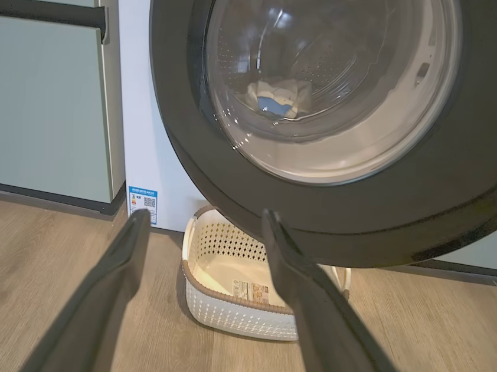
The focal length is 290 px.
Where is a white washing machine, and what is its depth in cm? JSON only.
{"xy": [352, 244], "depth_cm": 32.5}
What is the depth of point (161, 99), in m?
0.471
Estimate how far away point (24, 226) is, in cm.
70.8
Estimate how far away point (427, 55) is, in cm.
41.3
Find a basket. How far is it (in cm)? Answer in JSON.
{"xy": [236, 305], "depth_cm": 44.5}
